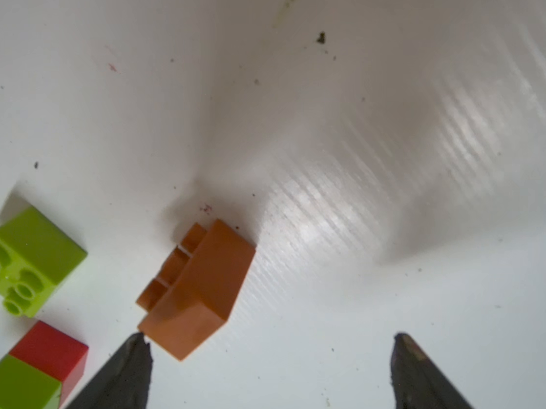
Under 0.5 inches from my fingertips to the small orange square brick? True or false? -> false
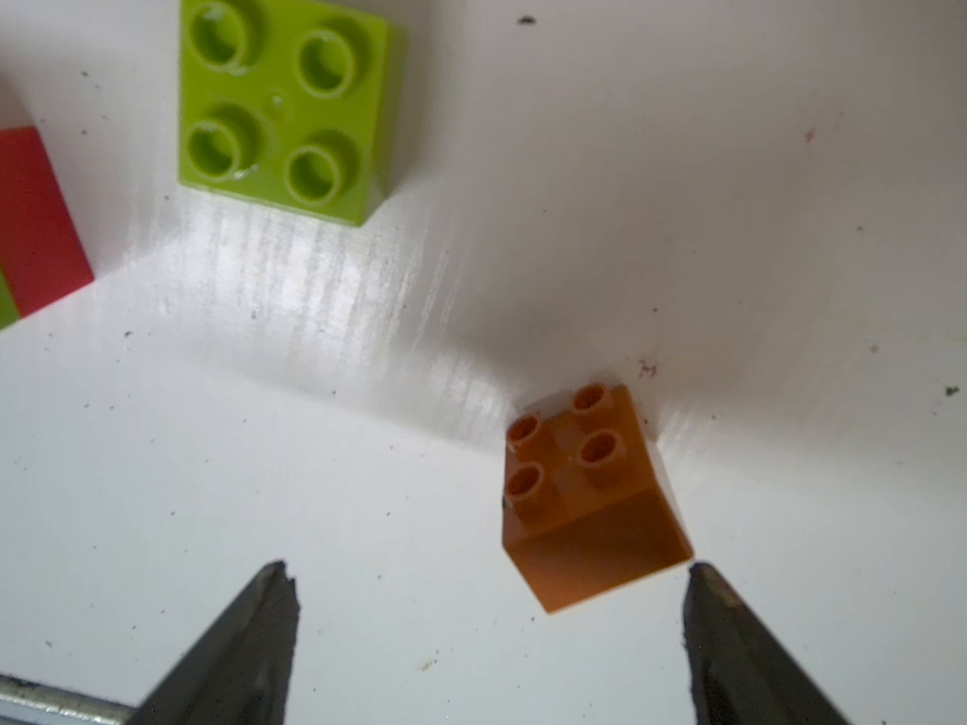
Under 2.4 inches from my fingertips to the orange lego brick? True or false? -> true
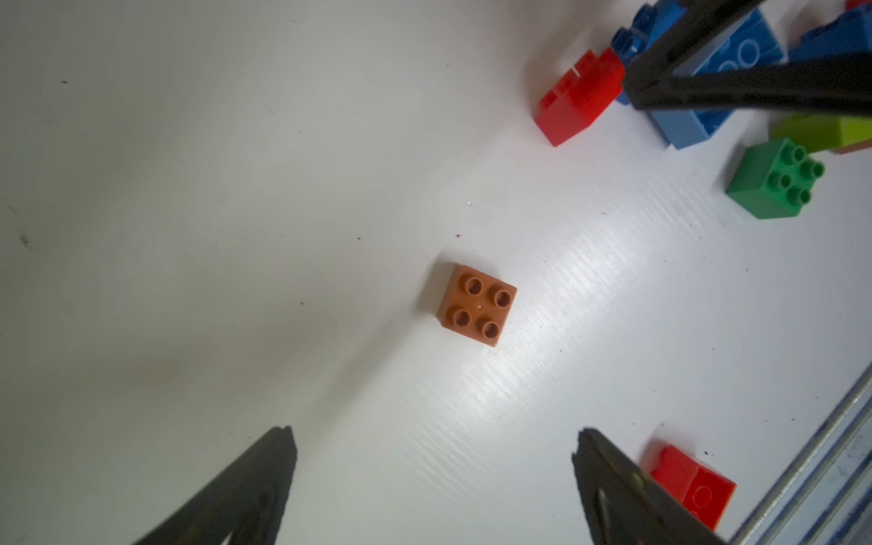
Under 6 inches from my fingertips to the orange square lego brick? True or false? -> true
